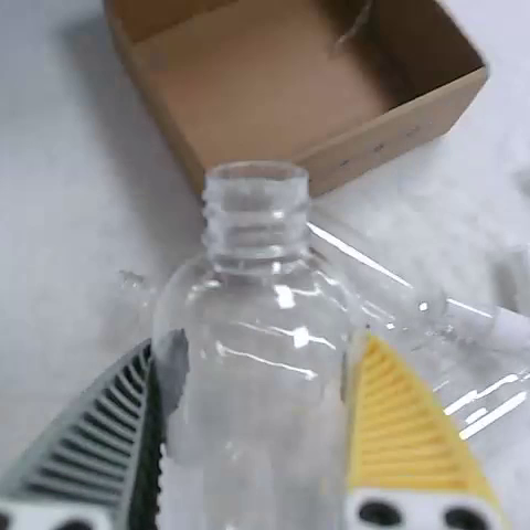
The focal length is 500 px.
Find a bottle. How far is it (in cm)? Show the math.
Position in the image: (258, 306)
Endpoints: (152, 346), (349, 346)
Apparent size = 349 - 152 = 197 px
Actual size ~ 5.4 cm
Depth = focal length * actual size / apparent size = 500 * 5.4 / 197 = 13.7 cm
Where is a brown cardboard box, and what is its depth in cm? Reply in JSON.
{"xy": [244, 80], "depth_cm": 31.2}
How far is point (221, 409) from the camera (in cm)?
12.5
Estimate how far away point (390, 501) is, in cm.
9.2
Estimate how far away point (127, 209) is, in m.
0.283
